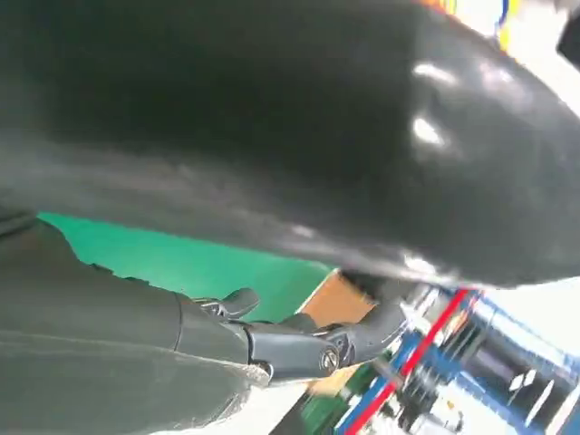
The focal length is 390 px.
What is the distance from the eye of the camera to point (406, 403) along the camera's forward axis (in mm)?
3187

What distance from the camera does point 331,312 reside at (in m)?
0.799

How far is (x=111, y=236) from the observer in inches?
13.94

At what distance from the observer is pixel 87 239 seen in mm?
337
